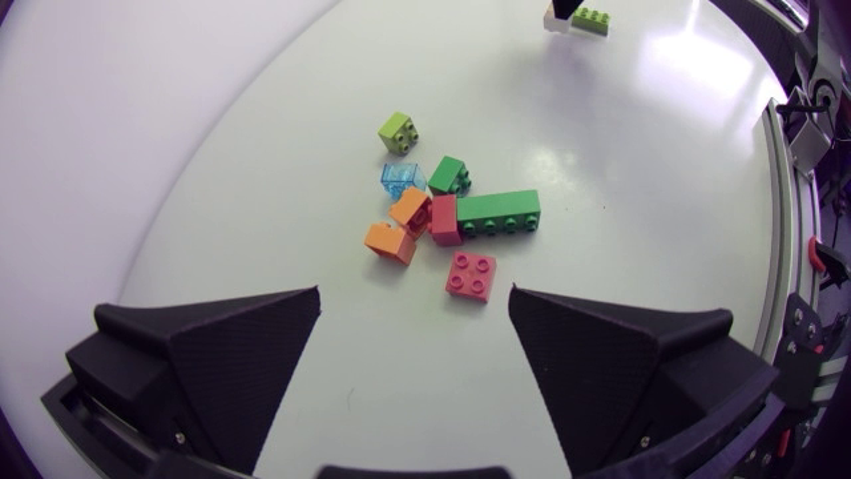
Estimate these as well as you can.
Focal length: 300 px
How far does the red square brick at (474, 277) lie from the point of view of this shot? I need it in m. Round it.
Its depth is about 0.21 meters.
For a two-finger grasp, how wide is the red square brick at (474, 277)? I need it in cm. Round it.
Looks like 3 centimeters.
